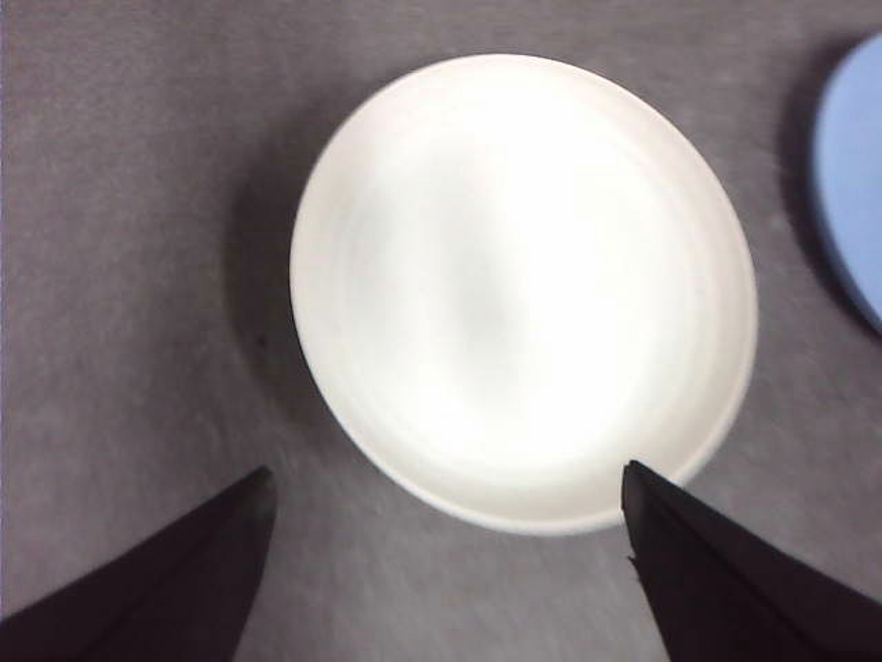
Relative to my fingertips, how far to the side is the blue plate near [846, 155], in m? Right: 0.209 m
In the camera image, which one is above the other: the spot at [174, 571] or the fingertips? The fingertips
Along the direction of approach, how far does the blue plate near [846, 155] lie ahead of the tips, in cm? ~24.0 cm
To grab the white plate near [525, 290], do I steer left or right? Right
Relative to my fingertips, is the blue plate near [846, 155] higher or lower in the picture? Higher
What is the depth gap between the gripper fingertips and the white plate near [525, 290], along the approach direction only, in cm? ~17.2 cm
